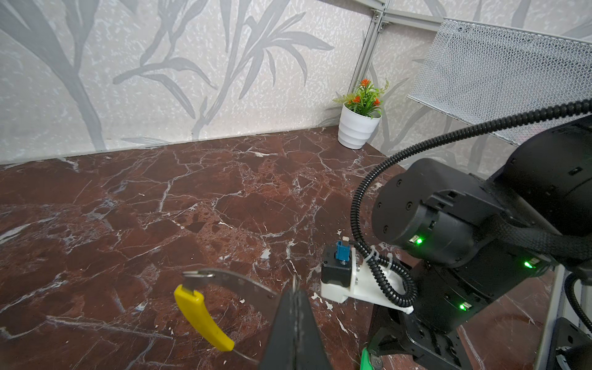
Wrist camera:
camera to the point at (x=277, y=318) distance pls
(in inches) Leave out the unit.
3.0

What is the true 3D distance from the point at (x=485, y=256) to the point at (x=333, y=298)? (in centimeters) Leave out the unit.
13.6

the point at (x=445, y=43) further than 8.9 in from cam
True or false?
true

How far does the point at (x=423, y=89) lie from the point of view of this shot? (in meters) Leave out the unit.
0.611

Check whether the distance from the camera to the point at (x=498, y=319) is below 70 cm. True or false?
true

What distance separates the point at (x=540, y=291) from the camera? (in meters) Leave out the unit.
0.417

